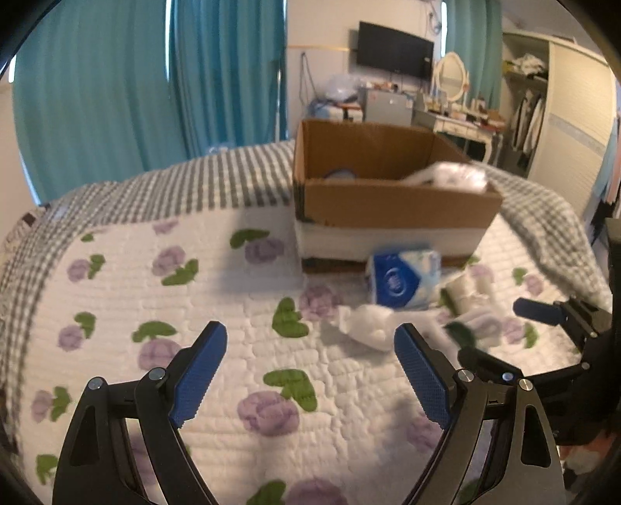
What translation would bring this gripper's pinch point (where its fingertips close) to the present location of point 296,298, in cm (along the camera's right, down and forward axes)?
(-1.1, 0.1, 9.8)

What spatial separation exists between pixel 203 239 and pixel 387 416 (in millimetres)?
272

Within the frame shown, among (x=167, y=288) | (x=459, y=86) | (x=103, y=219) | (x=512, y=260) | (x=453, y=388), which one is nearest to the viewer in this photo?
(x=453, y=388)

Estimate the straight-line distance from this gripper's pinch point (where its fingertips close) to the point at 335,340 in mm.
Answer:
81

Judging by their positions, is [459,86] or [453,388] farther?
[459,86]

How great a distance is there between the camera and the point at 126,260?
24.5 centimetres

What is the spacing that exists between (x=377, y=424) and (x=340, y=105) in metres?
1.71

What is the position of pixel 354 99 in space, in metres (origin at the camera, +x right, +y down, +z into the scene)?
(0.328, -1.130, 1.376)

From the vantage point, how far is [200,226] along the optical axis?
291mm

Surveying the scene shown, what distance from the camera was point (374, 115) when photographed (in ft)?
4.67

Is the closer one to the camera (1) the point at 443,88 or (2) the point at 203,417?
(2) the point at 203,417

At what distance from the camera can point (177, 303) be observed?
0.21 meters

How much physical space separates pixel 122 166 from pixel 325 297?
4.121 feet

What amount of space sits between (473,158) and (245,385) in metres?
2.62

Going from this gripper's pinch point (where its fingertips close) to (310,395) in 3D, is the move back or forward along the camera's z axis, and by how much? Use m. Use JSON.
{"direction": "forward", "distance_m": 0.035}

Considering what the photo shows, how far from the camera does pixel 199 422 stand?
0.14m

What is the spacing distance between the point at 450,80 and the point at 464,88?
0.592ft

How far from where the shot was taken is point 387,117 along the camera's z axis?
1438 millimetres

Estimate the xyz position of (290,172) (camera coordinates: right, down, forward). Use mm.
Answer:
(-29, -150, 383)

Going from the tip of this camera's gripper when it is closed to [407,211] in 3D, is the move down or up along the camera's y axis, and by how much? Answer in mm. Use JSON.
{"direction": "up", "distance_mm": 76}

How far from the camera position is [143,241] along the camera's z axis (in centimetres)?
26.9

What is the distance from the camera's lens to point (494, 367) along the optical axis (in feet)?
0.34

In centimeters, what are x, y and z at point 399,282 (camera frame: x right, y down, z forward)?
(8.3, 1.9, 20.5)

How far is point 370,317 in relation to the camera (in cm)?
19.0

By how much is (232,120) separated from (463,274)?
79.39 inches

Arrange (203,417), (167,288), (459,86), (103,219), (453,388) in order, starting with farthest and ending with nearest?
(459,86)
(103,219)
(167,288)
(203,417)
(453,388)

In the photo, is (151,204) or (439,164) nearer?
(439,164)
